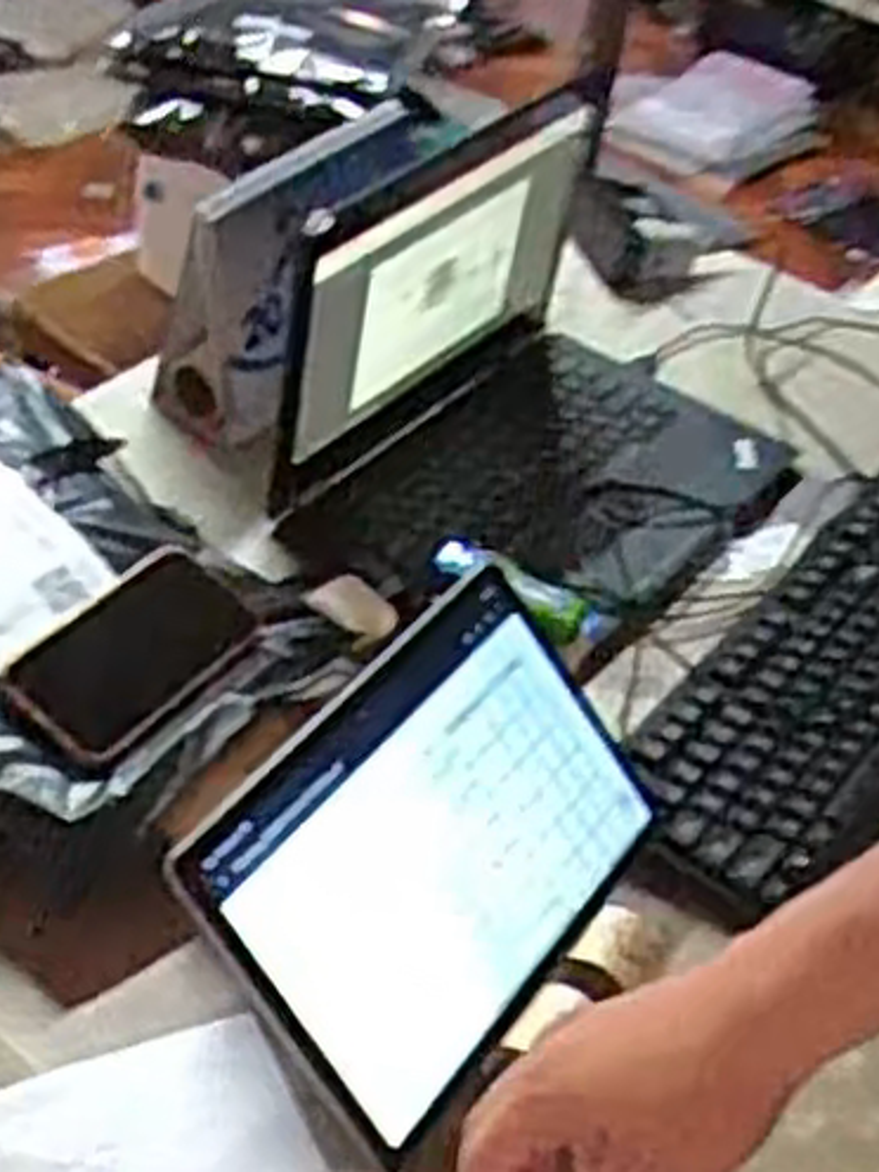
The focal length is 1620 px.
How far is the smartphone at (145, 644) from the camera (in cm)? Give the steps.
Opposite edges: (38, 729), (224, 581)
Actual size parallel to the image plane ≈ 12.6 cm
Size in pixels = √((224 - 38)² + (729 - 581)²) = 238 px
Depth = focal length · actual size / size in pixels = 1620 · 12.6 / 238 = 85.8 cm
